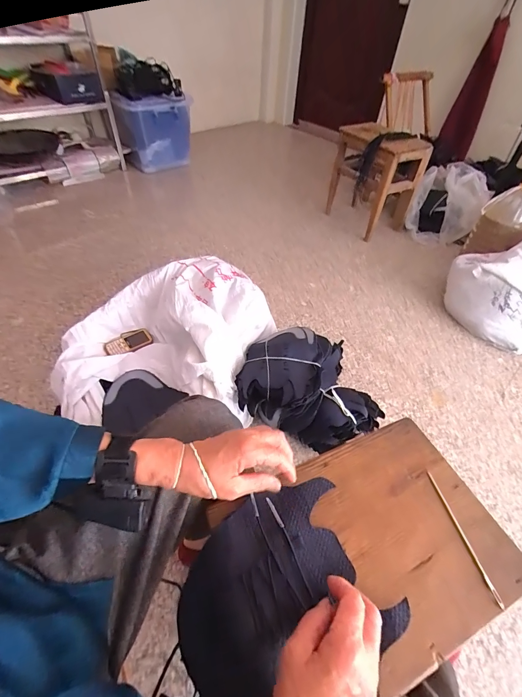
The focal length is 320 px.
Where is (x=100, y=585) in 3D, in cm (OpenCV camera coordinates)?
(-17.4, 25.6, 34.6)

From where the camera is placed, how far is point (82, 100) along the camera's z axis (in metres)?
1.58

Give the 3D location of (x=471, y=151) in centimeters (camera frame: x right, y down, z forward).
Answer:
(124.7, -116.5, 189.4)

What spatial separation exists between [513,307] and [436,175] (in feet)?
2.71

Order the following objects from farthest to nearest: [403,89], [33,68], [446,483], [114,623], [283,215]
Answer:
[33,68] → [403,89] → [283,215] → [446,483] → [114,623]

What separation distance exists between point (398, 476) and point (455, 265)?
1.11 metres

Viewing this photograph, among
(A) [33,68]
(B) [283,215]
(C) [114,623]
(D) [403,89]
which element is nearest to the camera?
(C) [114,623]

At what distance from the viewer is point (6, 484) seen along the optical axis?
28.2 cm

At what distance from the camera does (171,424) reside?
0.42 meters

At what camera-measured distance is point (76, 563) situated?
34.2cm

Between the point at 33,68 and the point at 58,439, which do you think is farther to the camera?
the point at 33,68

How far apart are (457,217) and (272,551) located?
1.75m

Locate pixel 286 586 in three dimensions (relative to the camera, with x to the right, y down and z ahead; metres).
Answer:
(0.027, 0.254, 0.342)

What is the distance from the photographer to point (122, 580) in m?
0.36

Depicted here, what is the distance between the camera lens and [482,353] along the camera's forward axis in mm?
1166

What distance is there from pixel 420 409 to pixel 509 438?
0.26 metres

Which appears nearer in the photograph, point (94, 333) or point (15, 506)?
point (15, 506)

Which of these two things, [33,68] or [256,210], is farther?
[33,68]

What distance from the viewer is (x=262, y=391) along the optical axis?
31.26 inches

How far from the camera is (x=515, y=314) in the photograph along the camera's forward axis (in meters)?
1.10

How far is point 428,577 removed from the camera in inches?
14.29

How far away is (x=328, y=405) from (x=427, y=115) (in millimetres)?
1800

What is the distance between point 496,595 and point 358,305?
1.04 m
